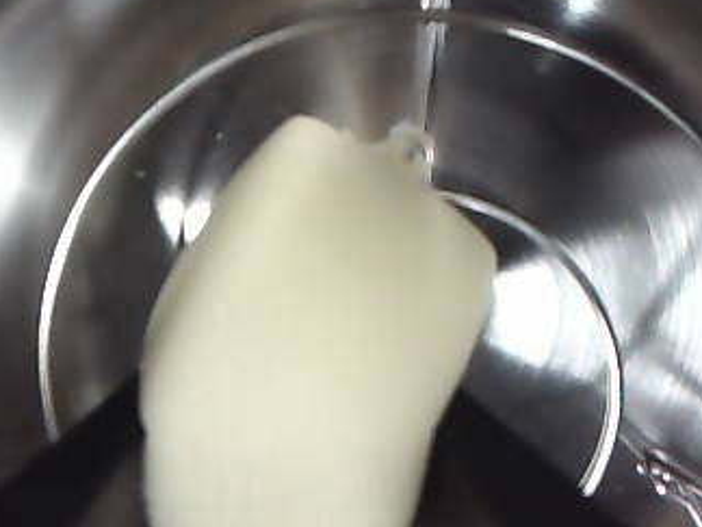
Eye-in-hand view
Looking at this photo, is the smooth cream bun at (308, 404) or point (11, 224) farther from where the picture was taken?
[A] the smooth cream bun at (308, 404)
[B] point (11, 224)
-> B
Looking at this photo, is point (419, 480) or point (237, 96) farther from where the picture was taken?
[A] point (237, 96)
[B] point (419, 480)
-> A
Looking at this photo, is point (514, 369) or point (289, 1) farther from where the picture was taken?
[A] point (514, 369)
[B] point (289, 1)
-> A
Looking at this photo, is point (488, 246) or point (490, 313) farther from where the picture was taken?
[A] point (488, 246)
[B] point (490, 313)
-> B
what's the real distance the smooth cream bun at (308, 404) to point (490, 313)
[A] 3.2 centimetres
[B] 6.2 centimetres
-> B
If you measured straight from point (11, 224) to point (237, 96) with a ruler, what would you get?
[A] 3.6 centimetres
[B] 2.0 centimetres
-> A
